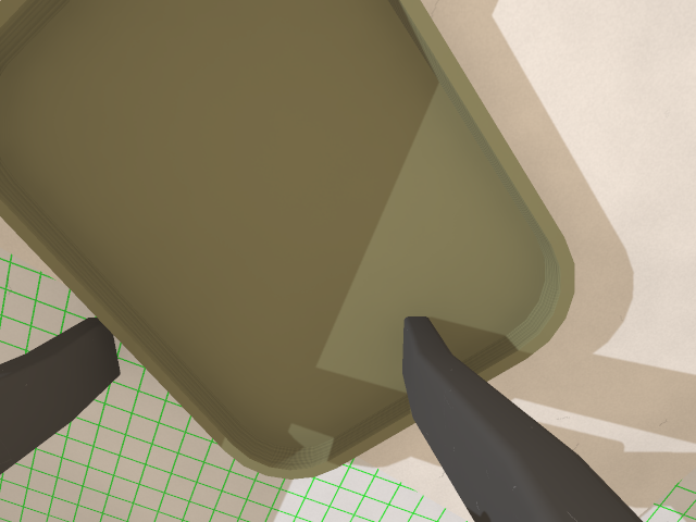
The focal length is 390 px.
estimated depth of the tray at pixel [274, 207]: 11 centimetres
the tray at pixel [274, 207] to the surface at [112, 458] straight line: 11 centimetres
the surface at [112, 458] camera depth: 15 centimetres
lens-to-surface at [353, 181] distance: 11 centimetres
